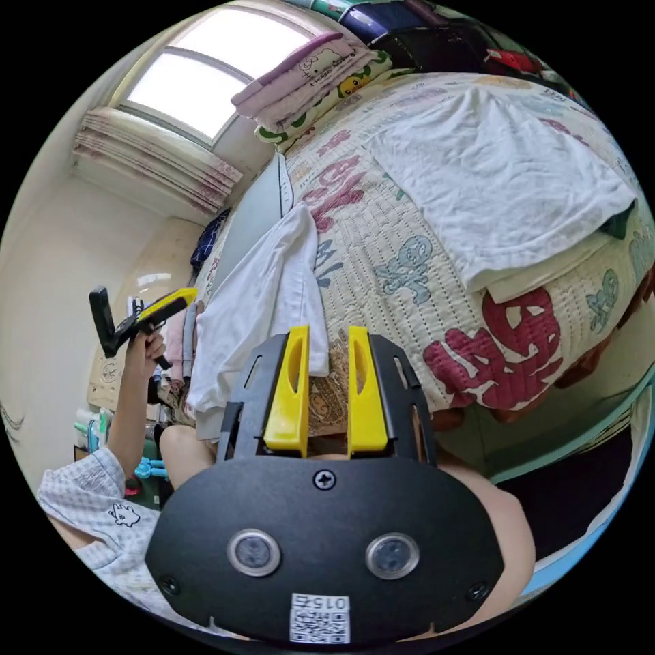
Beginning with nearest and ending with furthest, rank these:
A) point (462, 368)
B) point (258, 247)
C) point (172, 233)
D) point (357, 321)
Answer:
1. point (462, 368)
2. point (357, 321)
3. point (258, 247)
4. point (172, 233)

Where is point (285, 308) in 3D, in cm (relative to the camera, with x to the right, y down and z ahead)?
(-9.3, -6.1, 39.6)

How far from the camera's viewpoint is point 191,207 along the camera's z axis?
2.096 m

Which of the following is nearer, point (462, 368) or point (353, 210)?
point (462, 368)

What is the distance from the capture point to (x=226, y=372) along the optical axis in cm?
36.0

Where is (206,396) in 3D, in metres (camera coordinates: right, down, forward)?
(-0.418, 0.201, 0.555)

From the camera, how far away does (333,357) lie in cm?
31.5

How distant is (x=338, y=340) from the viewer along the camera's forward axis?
12.37 inches

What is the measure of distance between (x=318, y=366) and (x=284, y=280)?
24.0 centimetres

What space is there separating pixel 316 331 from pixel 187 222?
3.595 meters

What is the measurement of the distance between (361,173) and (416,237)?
307 mm

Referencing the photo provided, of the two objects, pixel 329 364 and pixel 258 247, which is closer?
pixel 329 364

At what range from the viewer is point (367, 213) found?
0.353 meters

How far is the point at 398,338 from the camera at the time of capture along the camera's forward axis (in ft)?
0.838

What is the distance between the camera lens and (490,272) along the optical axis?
0.159 metres

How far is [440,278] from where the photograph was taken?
228 mm

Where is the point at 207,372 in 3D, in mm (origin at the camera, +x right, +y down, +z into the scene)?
(-452, 130, 617)

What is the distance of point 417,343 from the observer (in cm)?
23.9

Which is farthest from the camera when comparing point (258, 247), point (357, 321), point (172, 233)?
point (172, 233)

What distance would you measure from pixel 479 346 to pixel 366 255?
0.232 meters

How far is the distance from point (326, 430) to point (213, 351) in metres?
0.512

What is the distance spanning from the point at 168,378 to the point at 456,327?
119.4 centimetres

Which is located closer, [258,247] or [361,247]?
[361,247]
